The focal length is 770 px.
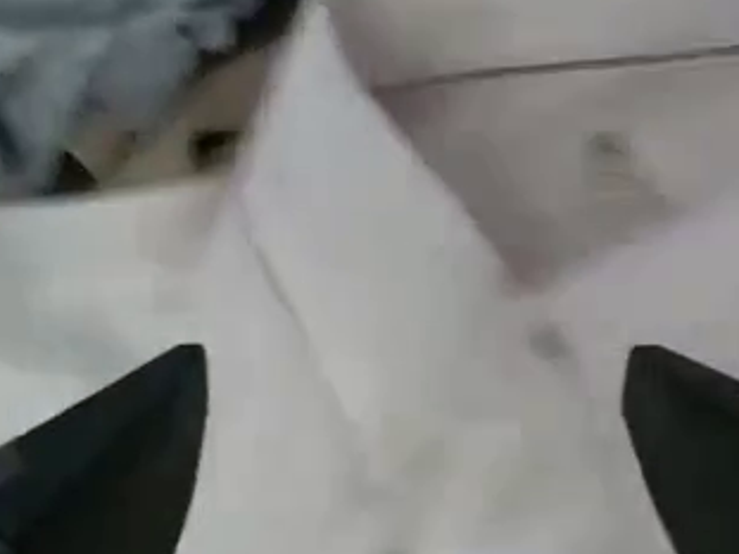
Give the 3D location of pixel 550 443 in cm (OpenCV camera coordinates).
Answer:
(4.4, 4.0, 18.8)

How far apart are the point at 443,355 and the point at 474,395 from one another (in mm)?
12

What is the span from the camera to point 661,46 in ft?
0.708

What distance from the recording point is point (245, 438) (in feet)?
0.692

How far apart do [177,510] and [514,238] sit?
0.150 meters

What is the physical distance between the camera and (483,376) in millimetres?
190

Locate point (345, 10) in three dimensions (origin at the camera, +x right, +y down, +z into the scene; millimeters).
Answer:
(-7, -81, 231)

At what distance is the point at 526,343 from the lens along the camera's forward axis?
186 mm

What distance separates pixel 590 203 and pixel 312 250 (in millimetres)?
79

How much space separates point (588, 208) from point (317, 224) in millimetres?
76

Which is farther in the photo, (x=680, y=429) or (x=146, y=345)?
(x=146, y=345)

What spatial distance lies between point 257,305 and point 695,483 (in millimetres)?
139

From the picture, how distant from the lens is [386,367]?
0.195 meters

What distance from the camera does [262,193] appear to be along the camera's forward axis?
207mm

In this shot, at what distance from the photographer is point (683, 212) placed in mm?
205

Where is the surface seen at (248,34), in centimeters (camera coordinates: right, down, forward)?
(-3.7, -7.4, 23.5)

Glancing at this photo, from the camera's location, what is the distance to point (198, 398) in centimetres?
9.6

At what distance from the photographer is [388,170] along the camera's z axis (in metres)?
0.195

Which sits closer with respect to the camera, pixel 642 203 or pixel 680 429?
pixel 680 429

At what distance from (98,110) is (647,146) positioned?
6.19 inches
